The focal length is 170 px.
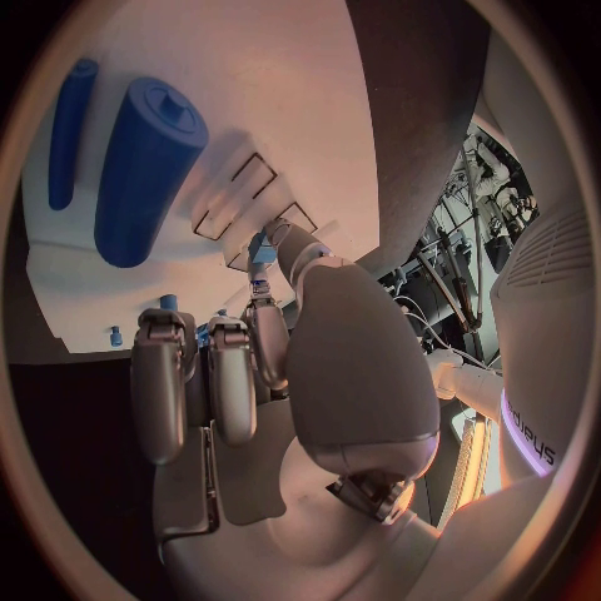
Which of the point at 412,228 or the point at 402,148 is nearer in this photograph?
the point at 402,148

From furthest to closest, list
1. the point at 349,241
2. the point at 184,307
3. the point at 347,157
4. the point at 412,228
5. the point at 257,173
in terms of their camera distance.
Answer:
the point at 412,228
the point at 349,241
the point at 184,307
the point at 347,157
the point at 257,173

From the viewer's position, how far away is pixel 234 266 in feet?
0.418

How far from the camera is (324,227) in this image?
0.168m

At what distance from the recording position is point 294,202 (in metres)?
0.095

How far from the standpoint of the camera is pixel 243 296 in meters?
0.218

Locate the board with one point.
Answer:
(249,75)

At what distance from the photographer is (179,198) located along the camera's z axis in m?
0.078

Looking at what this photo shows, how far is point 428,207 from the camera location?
0.222 meters

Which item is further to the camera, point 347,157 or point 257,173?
point 347,157

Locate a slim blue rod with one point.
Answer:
(70, 125)

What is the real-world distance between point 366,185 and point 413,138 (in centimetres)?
5.8

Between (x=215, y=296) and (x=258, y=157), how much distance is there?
0.162m

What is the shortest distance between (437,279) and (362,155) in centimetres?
62.4

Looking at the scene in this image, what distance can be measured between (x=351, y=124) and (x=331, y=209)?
71mm

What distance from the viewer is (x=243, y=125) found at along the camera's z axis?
63mm

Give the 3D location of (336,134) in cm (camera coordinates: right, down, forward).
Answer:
(2.5, -8.2, 8.4)

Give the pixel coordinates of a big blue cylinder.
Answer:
(144, 169)

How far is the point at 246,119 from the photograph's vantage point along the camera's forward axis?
0.061 m

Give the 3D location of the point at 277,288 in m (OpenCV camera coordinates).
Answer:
(-0.028, -0.013, 0.247)
